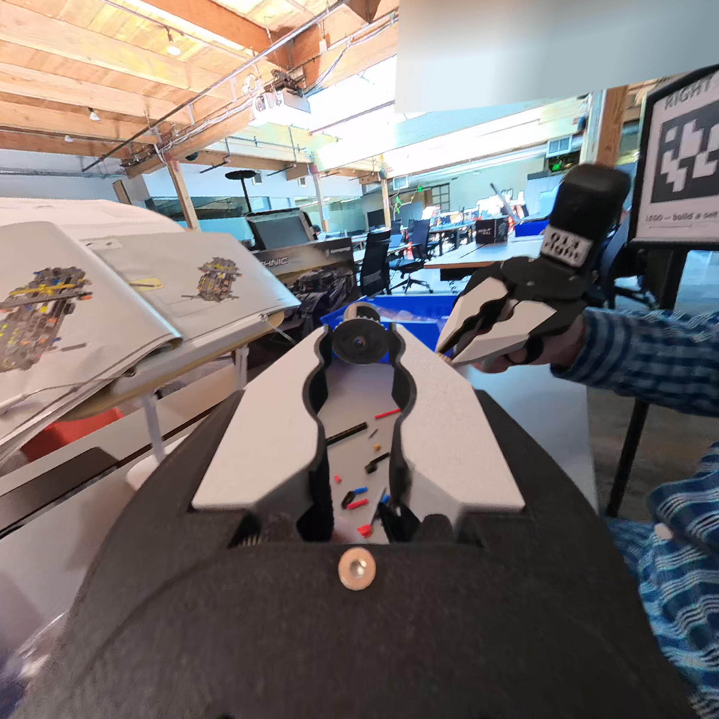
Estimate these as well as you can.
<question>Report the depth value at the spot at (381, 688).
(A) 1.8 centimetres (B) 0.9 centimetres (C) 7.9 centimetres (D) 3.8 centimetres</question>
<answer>D</answer>
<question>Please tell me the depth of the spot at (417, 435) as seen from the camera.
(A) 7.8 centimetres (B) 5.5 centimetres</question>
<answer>A</answer>
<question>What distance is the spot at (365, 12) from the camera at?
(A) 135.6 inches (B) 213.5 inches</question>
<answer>A</answer>
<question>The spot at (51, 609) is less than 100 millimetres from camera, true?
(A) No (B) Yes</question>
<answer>A</answer>
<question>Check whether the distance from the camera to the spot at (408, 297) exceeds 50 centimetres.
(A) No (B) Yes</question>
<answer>B</answer>
